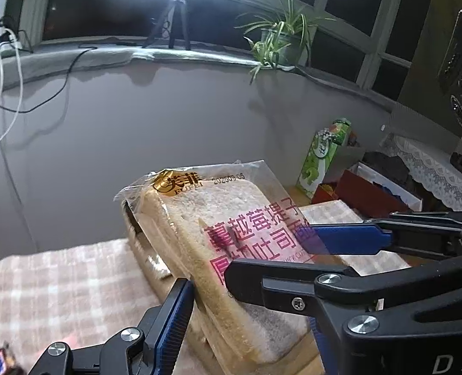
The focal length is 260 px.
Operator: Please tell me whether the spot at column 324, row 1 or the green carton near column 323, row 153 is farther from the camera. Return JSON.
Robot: {"answer": "spot at column 324, row 1"}
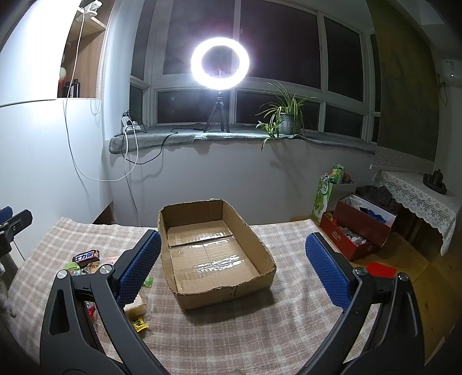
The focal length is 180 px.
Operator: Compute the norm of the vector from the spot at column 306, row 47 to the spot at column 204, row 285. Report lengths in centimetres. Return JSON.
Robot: {"answer_cm": 193.5}
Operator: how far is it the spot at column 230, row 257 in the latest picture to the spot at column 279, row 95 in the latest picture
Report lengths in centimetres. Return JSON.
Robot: {"answer_cm": 145.3}
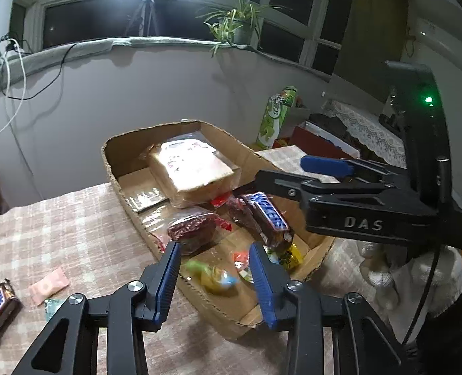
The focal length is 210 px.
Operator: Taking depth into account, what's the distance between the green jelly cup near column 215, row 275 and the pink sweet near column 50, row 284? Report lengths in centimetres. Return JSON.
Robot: {"answer_cm": 16.4}
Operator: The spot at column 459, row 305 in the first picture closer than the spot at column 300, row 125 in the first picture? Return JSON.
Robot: {"answer": true}
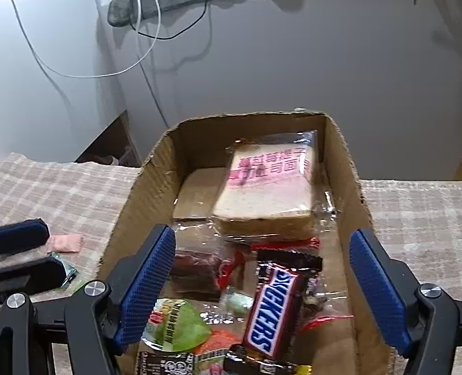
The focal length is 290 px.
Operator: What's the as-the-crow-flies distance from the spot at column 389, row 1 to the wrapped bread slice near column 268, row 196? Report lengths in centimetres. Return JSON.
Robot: {"answer_cm": 49.3}
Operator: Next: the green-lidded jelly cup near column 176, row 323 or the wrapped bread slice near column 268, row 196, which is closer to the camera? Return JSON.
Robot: {"answer": "green-lidded jelly cup"}
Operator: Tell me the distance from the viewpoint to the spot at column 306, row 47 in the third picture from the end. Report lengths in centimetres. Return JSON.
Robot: {"answer_cm": 123.6}
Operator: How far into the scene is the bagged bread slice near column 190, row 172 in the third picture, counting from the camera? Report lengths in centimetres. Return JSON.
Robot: {"answer_cm": 23.9}
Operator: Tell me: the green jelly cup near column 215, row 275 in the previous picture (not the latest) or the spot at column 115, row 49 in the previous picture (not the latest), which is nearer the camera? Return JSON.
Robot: {"answer": "green jelly cup near column 215, row 275 in the previous picture (not the latest)"}
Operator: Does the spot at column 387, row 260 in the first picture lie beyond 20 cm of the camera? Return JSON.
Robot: {"answer": true}
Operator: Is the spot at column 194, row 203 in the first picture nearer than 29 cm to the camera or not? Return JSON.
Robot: {"answer": true}
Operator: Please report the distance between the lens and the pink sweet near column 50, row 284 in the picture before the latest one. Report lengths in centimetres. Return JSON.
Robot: {"answer_cm": 12.1}
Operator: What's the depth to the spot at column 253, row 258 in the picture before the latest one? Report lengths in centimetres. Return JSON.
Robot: {"answer_cm": 10.5}
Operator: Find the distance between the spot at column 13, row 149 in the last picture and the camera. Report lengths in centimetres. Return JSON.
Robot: {"answer_cm": 46.3}
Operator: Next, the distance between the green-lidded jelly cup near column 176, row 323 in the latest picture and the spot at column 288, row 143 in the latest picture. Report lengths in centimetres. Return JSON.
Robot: {"answer_cm": 18.2}
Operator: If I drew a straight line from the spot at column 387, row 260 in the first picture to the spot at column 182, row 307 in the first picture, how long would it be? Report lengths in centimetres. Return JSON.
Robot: {"answer_cm": 38.6}
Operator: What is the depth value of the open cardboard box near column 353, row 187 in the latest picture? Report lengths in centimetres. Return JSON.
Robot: {"answer_cm": 19.9}
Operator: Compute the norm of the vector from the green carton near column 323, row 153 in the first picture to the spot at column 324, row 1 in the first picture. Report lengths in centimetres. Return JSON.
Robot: {"answer_cm": 122.9}
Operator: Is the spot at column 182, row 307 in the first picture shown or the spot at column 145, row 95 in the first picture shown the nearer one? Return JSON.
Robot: {"answer": "spot at column 182, row 307 in the first picture shown"}
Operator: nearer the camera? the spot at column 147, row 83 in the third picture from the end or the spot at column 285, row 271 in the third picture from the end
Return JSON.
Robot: {"answer": "spot at column 285, row 271 in the third picture from the end"}
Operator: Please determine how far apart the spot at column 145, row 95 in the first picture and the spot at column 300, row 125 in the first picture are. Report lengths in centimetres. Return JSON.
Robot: {"answer_cm": 51.2}
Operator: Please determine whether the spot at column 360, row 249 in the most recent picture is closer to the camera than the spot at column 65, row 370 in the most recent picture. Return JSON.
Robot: {"answer": true}
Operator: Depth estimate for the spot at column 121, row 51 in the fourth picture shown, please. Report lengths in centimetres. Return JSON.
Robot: {"answer_cm": 67.2}
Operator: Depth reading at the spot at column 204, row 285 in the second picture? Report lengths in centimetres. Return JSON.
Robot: {"answer_cm": 26.4}
